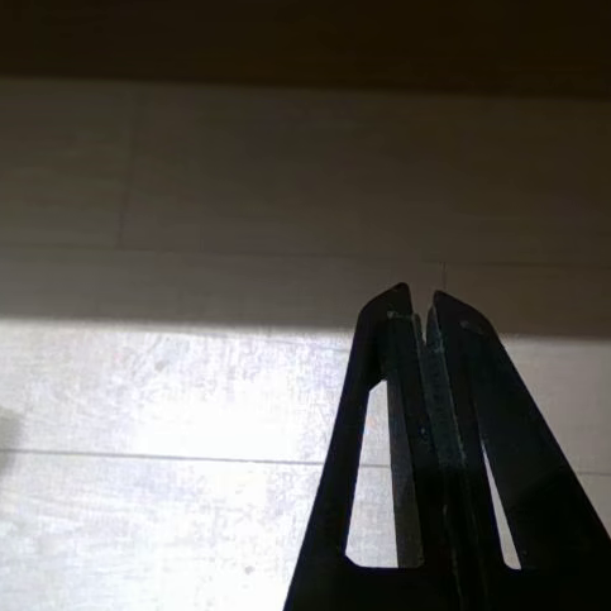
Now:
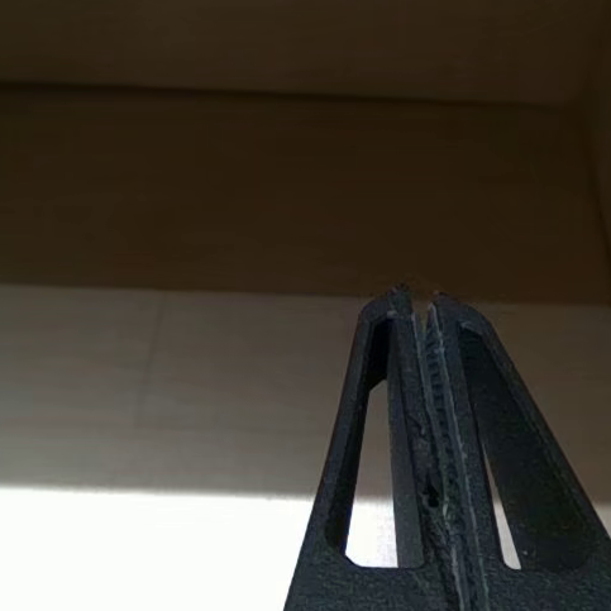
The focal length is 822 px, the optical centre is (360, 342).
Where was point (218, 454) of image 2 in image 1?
[212, 283]
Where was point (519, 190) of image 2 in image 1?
out of view
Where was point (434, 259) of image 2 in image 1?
[461, 44]
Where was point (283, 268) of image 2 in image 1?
[282, 56]
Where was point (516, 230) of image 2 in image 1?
[560, 6]
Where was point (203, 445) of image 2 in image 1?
[194, 272]
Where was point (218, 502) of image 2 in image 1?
[213, 338]
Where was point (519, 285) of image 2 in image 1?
[560, 77]
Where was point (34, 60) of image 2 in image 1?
out of view
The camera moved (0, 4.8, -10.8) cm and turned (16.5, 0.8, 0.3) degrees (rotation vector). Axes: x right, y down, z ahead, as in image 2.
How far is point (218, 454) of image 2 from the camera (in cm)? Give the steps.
In image 1: (212, 283)
Lens distortion: small
Without the rotation = (212, 283) rotated by (-16.5, -0.8, -0.3) degrees = (197, 524)
Disparity in y = 524 - 454 = 70 px
Pixels from centre = 524 - 342 = 182 px
Depth = (focal length * move down - pixels from centre * move ahead) / disparity = (822 * 4.8 - 182 * (-10.8)) / 70 = (3945.6 - (-1965.6)) / 70 = 5911.2 / 70 = 84.4 cm
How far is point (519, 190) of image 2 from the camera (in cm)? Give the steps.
In image 1: out of view, so can't triangulate
Depth: about 109.4 cm
